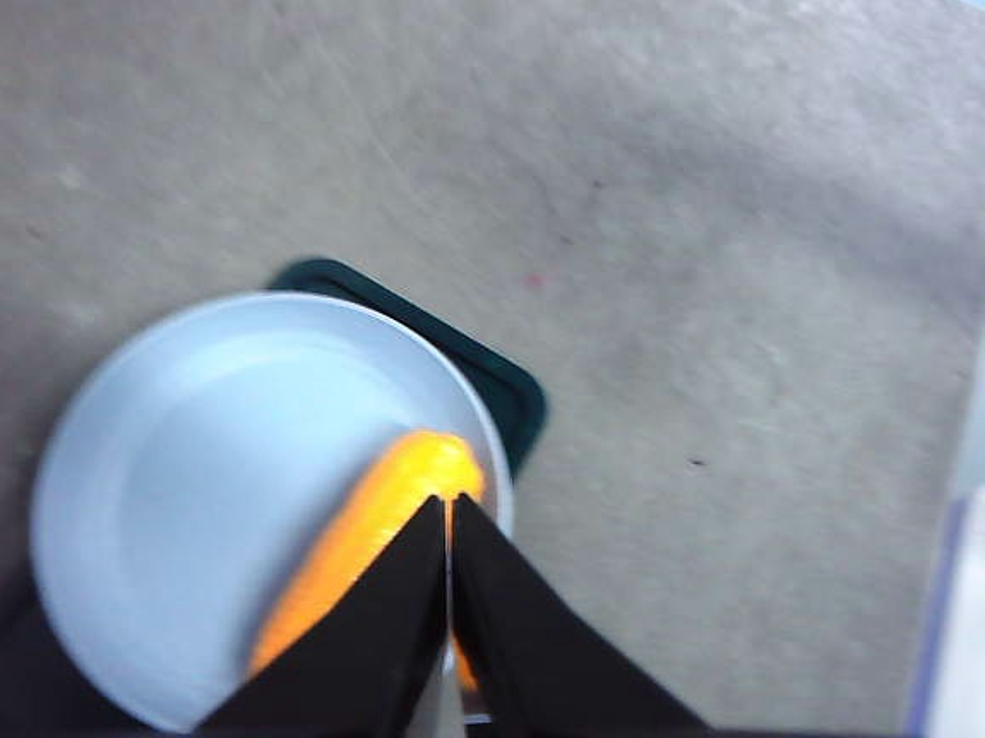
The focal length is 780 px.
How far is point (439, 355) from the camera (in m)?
0.381
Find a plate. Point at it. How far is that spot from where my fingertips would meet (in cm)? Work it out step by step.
Where the fingertips would meet: at (456, 514), depth ≈ 12.3 cm
Plate: at (199, 463), depth ≈ 37.1 cm
Forward = object depth - fingertip depth = 37.1 - 12.3 = 24.8 cm
Right of the fingertips ≈ -12.0 cm
Down from the fingertips ≈ 3.5 cm
Total distance = sqrt(forward^2 + right^2 + down^2) = sqrt(24.8^2 + (-12.0)^2 + 3.5^2) = 27.8 cm
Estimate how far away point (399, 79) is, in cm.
52.3
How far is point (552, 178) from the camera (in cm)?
49.8
